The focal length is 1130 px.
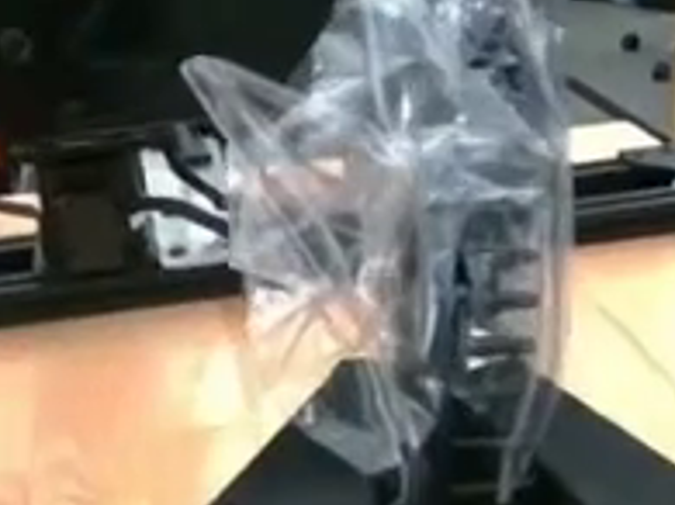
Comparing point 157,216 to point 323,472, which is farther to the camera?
point 157,216

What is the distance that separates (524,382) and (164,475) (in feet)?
1.247

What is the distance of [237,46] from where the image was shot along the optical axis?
13.3 centimetres

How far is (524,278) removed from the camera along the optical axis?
0.273ft

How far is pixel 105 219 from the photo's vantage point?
56.7 cm

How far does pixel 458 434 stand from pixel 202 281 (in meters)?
0.500

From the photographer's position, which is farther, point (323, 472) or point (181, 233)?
point (181, 233)

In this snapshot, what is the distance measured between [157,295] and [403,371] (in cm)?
49.9

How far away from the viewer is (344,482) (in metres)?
0.077

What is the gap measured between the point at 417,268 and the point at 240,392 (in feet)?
1.390

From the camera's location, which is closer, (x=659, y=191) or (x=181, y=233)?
(x=181, y=233)

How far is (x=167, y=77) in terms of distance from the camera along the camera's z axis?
5.86 inches

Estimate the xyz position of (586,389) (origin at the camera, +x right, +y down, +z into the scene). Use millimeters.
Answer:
(108, 59, 489)

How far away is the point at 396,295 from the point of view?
0.276ft

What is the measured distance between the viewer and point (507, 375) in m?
0.084

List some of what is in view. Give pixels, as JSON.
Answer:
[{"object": "clear-wrapped toiletry", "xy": [413, 178]}]

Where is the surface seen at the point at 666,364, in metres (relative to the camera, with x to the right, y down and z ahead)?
(0.147, 0.050, 0.503)

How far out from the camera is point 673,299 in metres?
0.558
